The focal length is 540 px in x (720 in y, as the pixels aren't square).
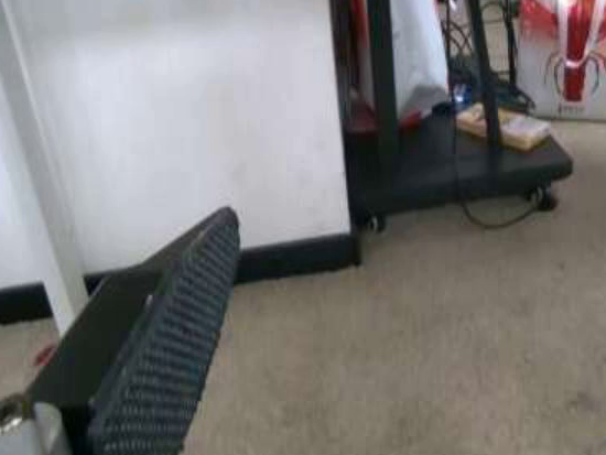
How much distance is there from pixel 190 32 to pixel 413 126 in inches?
21.07

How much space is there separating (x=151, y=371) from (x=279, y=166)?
0.81m

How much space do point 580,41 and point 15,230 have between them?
1184mm

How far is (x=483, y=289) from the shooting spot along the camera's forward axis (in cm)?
83.4

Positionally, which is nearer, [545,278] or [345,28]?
[545,278]

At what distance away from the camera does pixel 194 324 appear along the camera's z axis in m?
0.11

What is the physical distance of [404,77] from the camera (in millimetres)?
1047

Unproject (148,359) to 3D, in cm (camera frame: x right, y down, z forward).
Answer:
(-2.4, 1.6, 9.2)

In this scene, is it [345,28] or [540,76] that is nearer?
[345,28]

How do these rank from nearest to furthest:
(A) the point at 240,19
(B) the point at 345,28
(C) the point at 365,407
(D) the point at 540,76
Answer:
(C) the point at 365,407 < (A) the point at 240,19 < (B) the point at 345,28 < (D) the point at 540,76

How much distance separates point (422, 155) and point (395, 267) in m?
0.22

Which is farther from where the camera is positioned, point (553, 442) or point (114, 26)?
point (114, 26)

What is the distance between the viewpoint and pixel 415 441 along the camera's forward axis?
0.64m

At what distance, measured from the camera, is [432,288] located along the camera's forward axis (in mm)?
858

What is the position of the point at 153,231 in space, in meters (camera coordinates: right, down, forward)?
(-0.237, 0.005, 0.939)

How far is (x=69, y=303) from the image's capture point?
0.89 m

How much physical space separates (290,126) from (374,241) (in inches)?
9.47

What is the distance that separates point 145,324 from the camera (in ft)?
0.31

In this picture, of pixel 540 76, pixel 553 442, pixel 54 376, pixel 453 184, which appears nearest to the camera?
pixel 54 376

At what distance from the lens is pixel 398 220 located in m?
1.04

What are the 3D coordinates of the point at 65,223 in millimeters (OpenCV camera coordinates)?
(-352, -7, 889)

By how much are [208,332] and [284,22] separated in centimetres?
74.2

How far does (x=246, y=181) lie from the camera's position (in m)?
0.91
